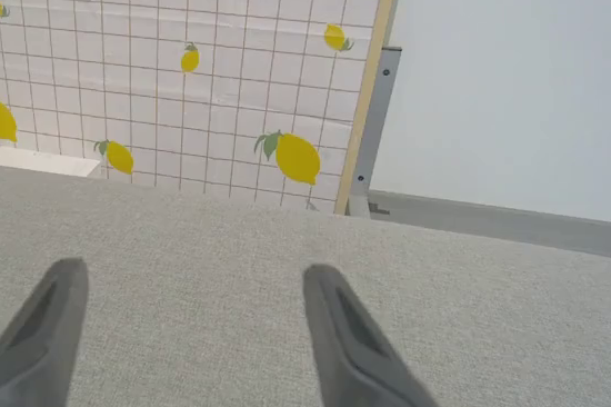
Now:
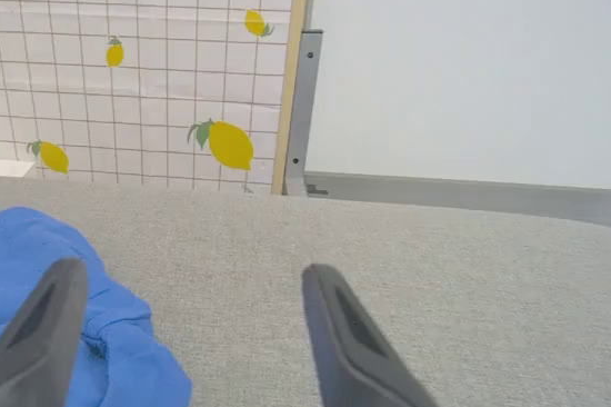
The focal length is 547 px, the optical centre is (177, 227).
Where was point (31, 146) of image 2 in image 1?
[99, 145]
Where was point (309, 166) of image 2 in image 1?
[374, 184]
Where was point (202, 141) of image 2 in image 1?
[269, 153]
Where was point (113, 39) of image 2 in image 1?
[190, 45]
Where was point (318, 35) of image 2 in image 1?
[396, 52]
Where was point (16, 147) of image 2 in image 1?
[84, 145]
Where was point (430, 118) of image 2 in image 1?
[507, 145]
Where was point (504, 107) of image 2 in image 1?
[589, 140]
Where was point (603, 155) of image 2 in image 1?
out of view
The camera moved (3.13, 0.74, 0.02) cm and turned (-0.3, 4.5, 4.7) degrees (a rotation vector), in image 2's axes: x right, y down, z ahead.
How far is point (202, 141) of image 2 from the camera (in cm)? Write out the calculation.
In image 1: (269, 153)
Lens distortion: small
Corrected for the turn = (269, 153) rotated by (0.3, -4.5, -4.7) degrees = (219, 145)
Shift in x = 219 − 202 = 17 px
Pixels from centre = 219 − 177 = 42 px
Depth = (focal length × move right − pixels from centre × move ahead) ÷ shift = (547 × 3.13 − 42 × 0.02) ÷ 17 = (1712.11 − 0.84) ÷ 17 = 1711.27 ÷ 17 = 100.7 cm
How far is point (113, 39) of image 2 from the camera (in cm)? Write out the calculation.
In image 1: (190, 45)
Lens distortion: small
Corrected for the turn = (190, 45) rotated by (0.3, -4.5, -4.7) degrees = (132, 43)
Shift in x = 132 − 113 = 19 px
Pixels from centre = 132 − 177 = -45 px
Depth = (focal length × move right − pixels from centre × move ahead) ÷ shift = (547 × 3.13 − (-45) × 0.02) ÷ 19 = (1712.11 − (-0.9)) ÷ 19 = 1713.01 ÷ 19 = 90.2 cm
